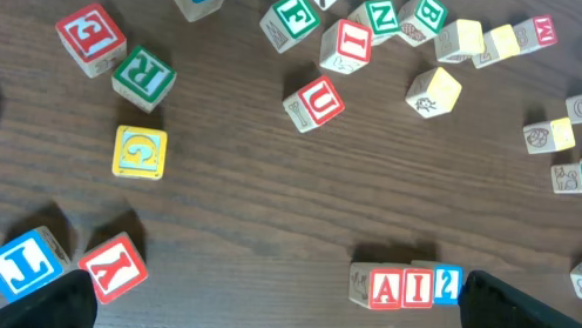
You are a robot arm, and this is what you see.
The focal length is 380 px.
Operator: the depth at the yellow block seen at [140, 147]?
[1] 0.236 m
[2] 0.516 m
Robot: 1
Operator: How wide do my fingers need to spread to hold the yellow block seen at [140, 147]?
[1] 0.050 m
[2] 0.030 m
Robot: 2
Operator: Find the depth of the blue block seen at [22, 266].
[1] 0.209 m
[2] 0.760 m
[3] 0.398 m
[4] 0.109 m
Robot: 1
